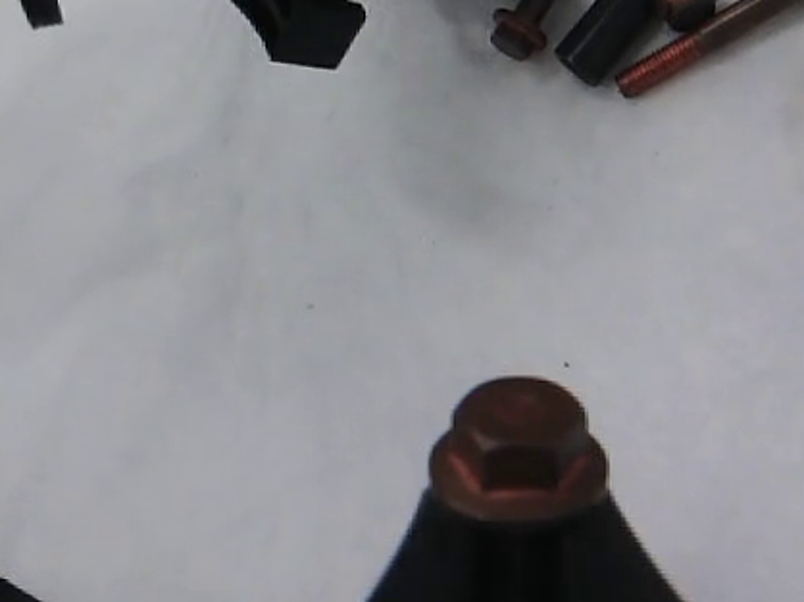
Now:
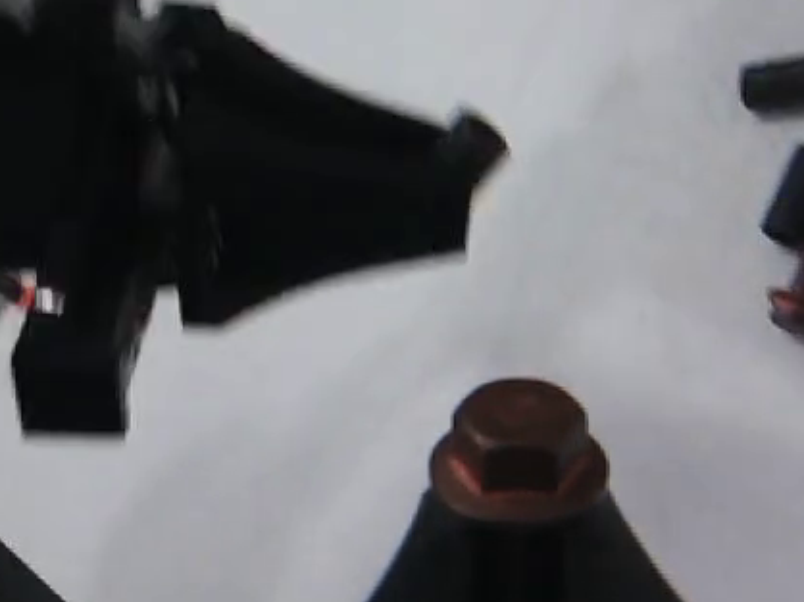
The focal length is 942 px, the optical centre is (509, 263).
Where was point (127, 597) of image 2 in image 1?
out of view
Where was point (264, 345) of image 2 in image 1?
out of view
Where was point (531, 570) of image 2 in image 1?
on the gripper
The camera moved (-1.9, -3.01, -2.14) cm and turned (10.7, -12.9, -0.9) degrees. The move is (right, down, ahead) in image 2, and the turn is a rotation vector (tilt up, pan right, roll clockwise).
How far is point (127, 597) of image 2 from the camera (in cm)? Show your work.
Same point in image 1: out of view, so can't triangulate
Depth by eye ≈ 45.6 cm
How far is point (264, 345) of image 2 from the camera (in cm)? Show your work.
Same point in image 1: out of view, so can't triangulate
Depth by eye ≈ 46.8 cm
